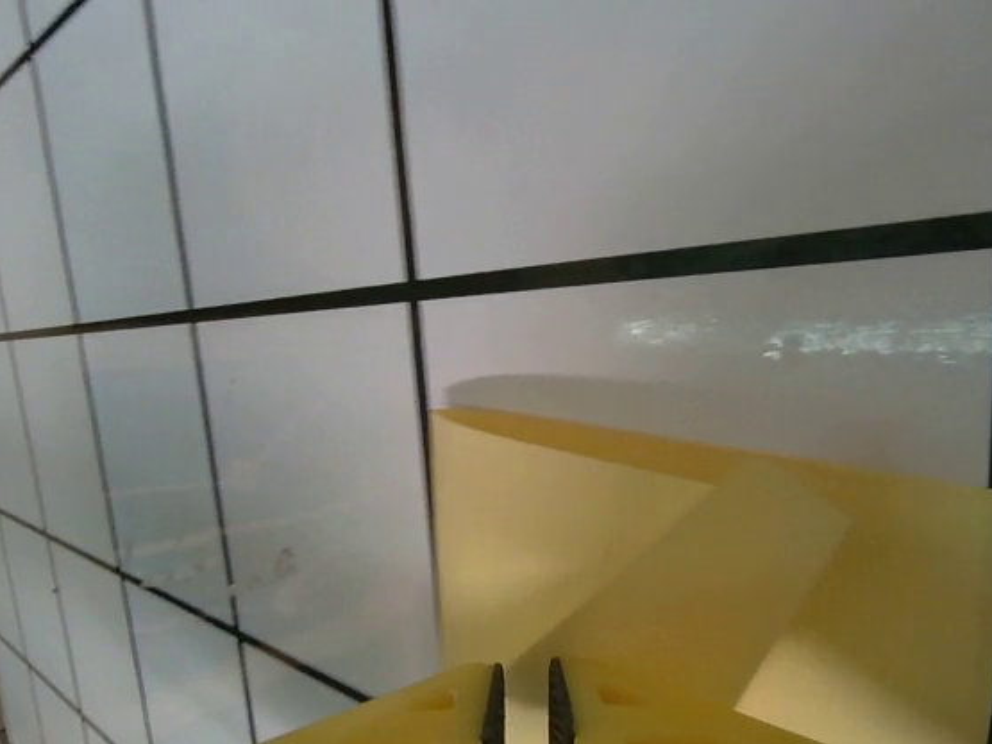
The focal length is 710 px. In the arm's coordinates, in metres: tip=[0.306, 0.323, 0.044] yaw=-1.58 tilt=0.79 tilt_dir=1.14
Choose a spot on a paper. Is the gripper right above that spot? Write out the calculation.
Paper: pixel (656, 557)
Spot straight below the gripper: (651, 623)
Offset right in the picture ≈ 0.002 m
Offset up in the picture ≈ 0.012 m
Picture right, in the arm's axes = (cos(yaw), sin(yaw)) = (cos(-1.58), sin(-1.58)) = (-0.009, -1.000)
Picture up, in the arm's axes = (-sin(yaw), cos(yaw)) = (1.000, -0.009)
Move = offset right * picture right + offset up * picture up = 0.002 * (-0.009, -1.000) + 0.012 * (1.000, -0.009) = (0.012, -0.002) m
Target = tip + move = (0.306, 0.323) + (0.012, -0.002) = (0.318, 0.321) m
Distance to move = sqrt(0.012^2 + (-0.002)^2) = 0.012 m
Lined up (within 0.02 m)? 0.012 < 0.02, so yes
